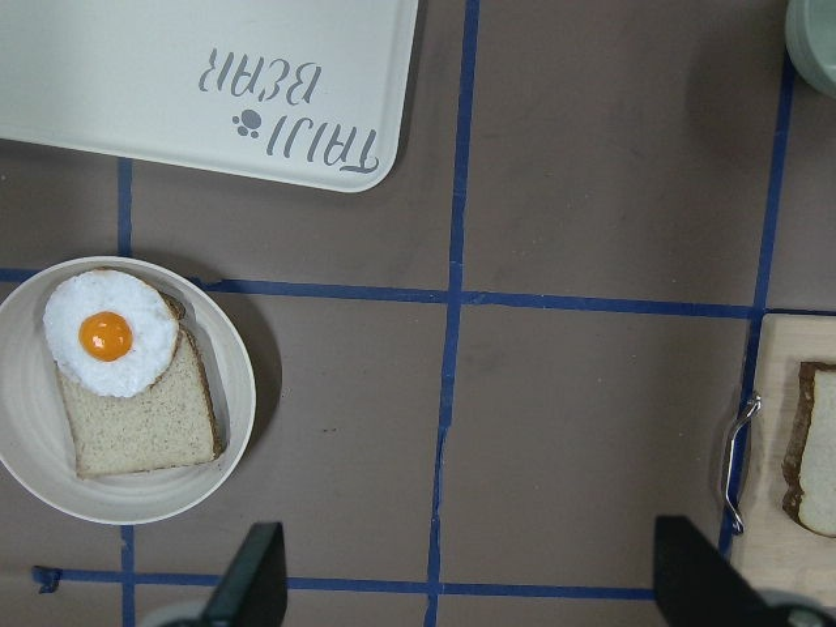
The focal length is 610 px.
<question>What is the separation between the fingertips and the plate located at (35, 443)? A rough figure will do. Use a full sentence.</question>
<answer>Measured from the fingertips, the plate located at (35, 443) is 43 centimetres away.</answer>
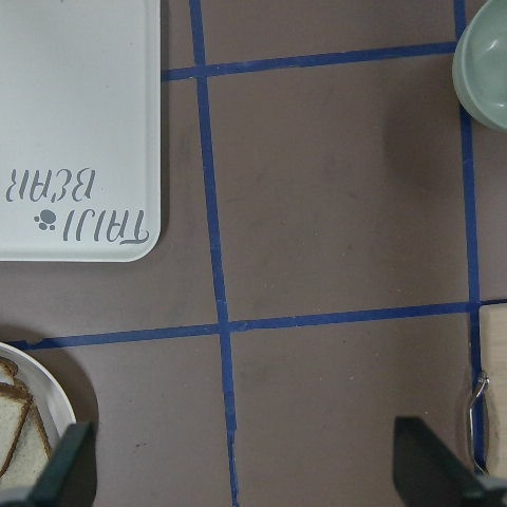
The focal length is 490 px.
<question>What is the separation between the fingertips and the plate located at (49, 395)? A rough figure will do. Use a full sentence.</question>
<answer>Measured from the fingertips, the plate located at (49, 395) is 37 centimetres away.</answer>
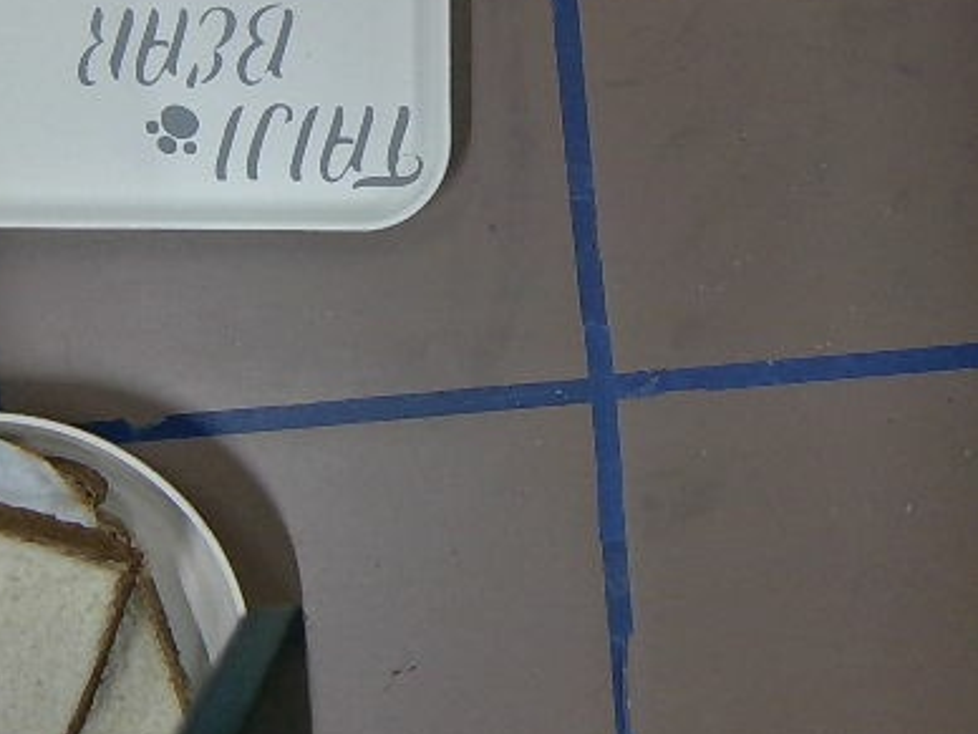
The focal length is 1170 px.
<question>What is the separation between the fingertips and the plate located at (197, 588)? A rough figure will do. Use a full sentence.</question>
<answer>Measured from the fingertips, the plate located at (197, 588) is 37 centimetres away.</answer>
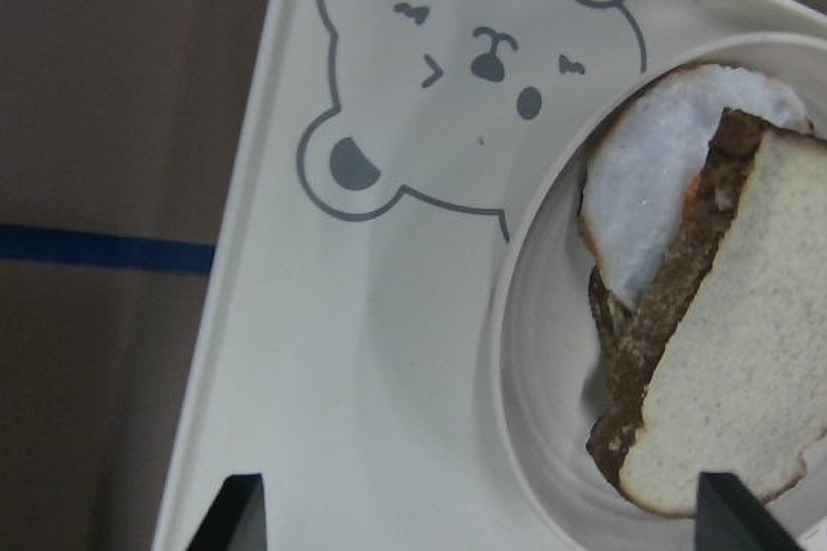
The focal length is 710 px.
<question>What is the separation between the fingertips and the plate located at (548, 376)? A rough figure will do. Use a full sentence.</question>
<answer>Measured from the fingertips, the plate located at (548, 376) is 10 centimetres away.</answer>
